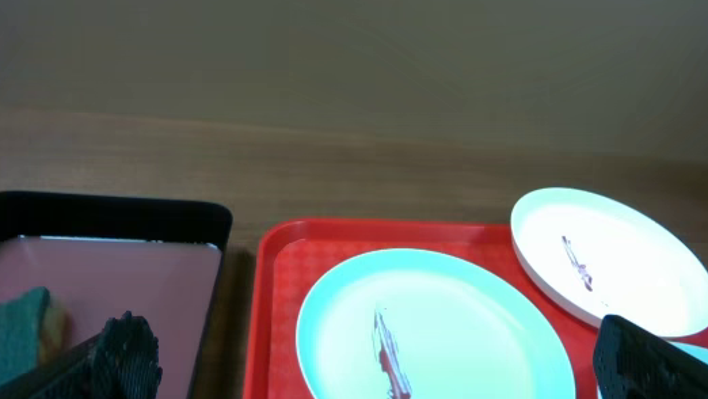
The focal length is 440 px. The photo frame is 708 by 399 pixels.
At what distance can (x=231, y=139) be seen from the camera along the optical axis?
1.833 ft

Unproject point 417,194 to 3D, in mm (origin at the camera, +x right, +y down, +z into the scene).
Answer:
(73, -6, 502)

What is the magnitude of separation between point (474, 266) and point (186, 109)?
1.399 feet

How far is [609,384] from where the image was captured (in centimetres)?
8.8

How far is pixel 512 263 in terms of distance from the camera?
0.410 metres

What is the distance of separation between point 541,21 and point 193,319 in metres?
0.547

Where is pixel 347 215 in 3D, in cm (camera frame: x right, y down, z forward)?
(-0.6, 1.6, 44.9)

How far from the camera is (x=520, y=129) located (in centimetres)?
65.5

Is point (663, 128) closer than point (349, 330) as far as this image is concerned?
No

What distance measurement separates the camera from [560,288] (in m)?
0.372

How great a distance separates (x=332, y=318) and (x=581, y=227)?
0.286 meters

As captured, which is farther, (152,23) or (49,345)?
(152,23)

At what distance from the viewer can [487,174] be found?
572 mm

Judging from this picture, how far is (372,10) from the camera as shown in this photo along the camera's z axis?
21.25 inches

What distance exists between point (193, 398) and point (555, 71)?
1.950 feet

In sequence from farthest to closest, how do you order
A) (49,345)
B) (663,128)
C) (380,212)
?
1. (663,128)
2. (380,212)
3. (49,345)

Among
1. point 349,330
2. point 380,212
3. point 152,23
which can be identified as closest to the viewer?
point 349,330

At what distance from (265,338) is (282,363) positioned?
0.067 ft

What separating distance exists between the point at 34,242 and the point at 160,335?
14.6 centimetres

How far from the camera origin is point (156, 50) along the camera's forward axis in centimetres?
54.2

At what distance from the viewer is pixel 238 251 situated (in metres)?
0.381

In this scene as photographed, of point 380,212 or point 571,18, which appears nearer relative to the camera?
point 380,212

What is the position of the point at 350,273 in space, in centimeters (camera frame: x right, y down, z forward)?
(-0.2, 5.8, 35.0)
